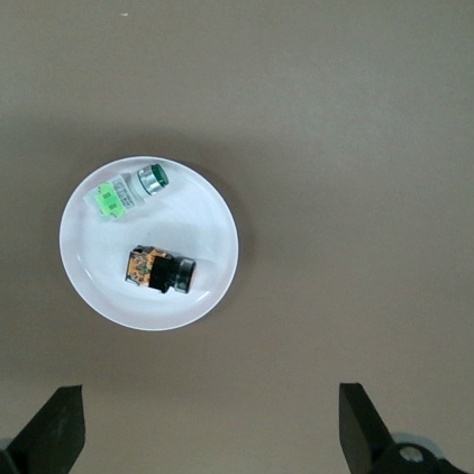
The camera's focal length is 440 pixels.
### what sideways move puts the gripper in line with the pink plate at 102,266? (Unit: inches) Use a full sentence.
Relative to the jaws, the side-to-side position of the pink plate at 102,266 is 5.2 inches left.

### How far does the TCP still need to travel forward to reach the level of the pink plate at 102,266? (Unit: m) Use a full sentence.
The fingertips would come level with the pink plate at 102,266 after a forward move of 0.304 metres.

